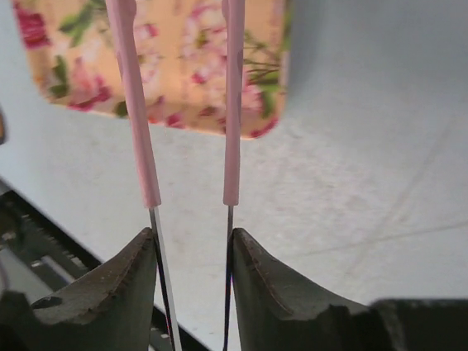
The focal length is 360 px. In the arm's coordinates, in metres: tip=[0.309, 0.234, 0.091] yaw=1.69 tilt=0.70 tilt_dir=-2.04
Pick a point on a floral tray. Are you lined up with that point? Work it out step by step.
Floral tray: pixel (61, 16)
Where the gripper would land if lowered straight down: (277, 159)
Error right in the picture ≈ -0.170 m
Error up in the picture ≈ 0.073 m
Picture right, in the arm's axes = (cos(yaw), sin(yaw)) = (cos(1.69), sin(1.69)) = (-0.119, 0.993)
Picture up, in the arm's axes = (-sin(yaw), cos(yaw)) = (-0.993, -0.119)
Move = error right * picture right + error up * picture up = -0.170 * (-0.119, 0.993) + 0.073 * (-0.993, -0.119) = (-0.052, -0.177) m
Target = tip + move = (0.309, 0.234) + (-0.052, -0.177) = (0.257, 0.057) m
Distance to move = sqrt((-0.052)^2 + (-0.177)^2) = 0.184 m
Lined up (within 0.02 m)? 0.184 >= 0.02, so no
